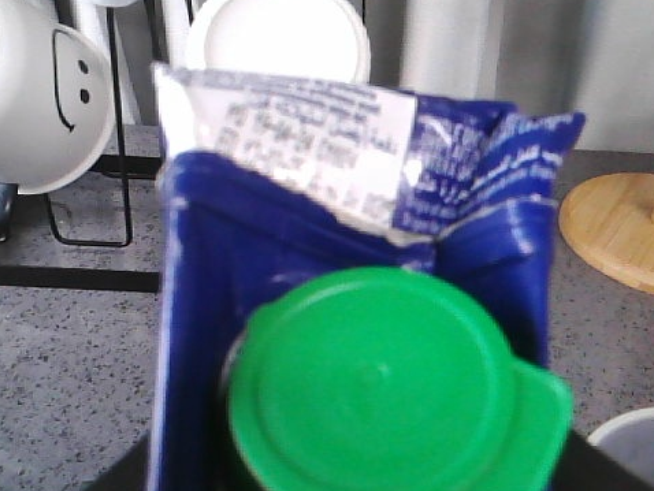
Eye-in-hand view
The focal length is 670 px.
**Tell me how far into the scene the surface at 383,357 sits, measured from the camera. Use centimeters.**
7.1 cm

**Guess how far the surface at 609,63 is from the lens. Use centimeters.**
48.9 cm

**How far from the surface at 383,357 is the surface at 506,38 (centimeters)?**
45.4 cm

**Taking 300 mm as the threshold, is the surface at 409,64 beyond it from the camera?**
Yes

